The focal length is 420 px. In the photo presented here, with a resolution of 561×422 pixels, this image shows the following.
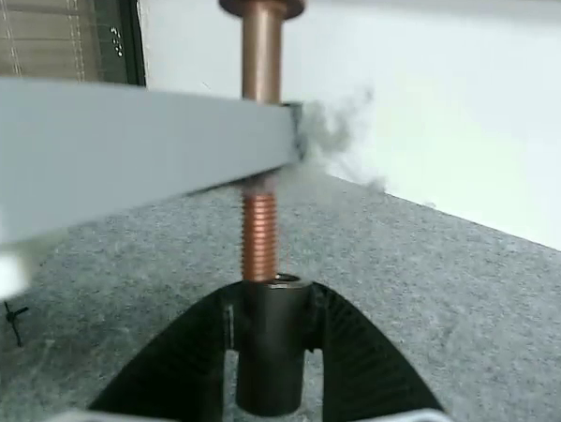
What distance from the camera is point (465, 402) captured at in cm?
25.3

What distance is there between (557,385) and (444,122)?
0.882ft

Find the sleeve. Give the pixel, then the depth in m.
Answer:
(272, 348), 0.103 m

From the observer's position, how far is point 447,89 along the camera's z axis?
0.425 m

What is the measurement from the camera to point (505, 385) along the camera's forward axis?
0.868 ft

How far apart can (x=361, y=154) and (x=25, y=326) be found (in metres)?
0.379

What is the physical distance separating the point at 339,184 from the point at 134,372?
18.06 inches

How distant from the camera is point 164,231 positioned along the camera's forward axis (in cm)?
41.1

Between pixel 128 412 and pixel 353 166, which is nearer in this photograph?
pixel 128 412

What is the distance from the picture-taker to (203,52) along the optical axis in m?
0.619

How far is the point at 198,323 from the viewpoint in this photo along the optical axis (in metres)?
0.100

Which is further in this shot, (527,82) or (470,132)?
(470,132)

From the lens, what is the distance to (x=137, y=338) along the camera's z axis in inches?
11.38

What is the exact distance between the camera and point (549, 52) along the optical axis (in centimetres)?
36.0

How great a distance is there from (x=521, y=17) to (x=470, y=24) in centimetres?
4.3

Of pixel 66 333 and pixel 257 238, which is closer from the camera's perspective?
pixel 257 238

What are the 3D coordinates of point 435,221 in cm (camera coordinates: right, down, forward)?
(16.9, 1.2, 45.2)

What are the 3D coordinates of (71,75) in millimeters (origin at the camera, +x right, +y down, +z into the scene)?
(-329, -213, 683)
